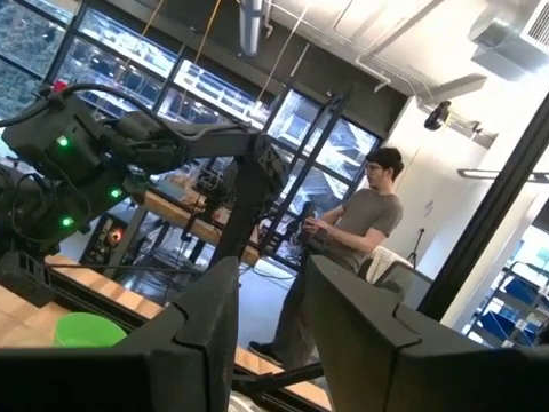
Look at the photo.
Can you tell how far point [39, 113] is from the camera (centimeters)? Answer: 33.6cm
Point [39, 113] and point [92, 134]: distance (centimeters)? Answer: 5.0cm
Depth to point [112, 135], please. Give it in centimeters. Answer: 38.2cm
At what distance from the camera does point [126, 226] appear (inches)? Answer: 93.6in
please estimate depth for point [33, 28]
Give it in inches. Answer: 160.2in
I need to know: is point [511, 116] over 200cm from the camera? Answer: Yes
